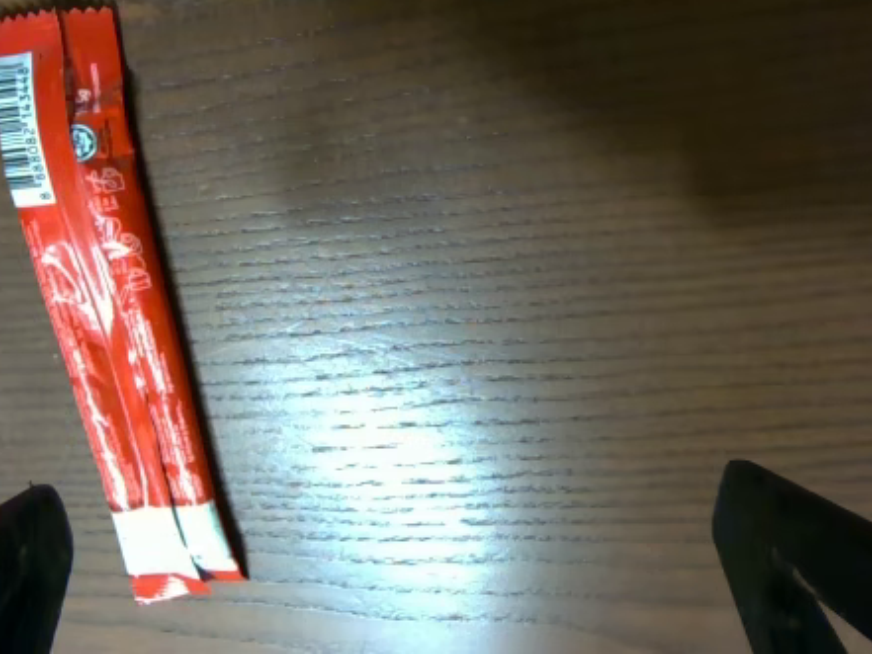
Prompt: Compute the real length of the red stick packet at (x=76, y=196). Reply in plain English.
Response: About 15.4 centimetres.

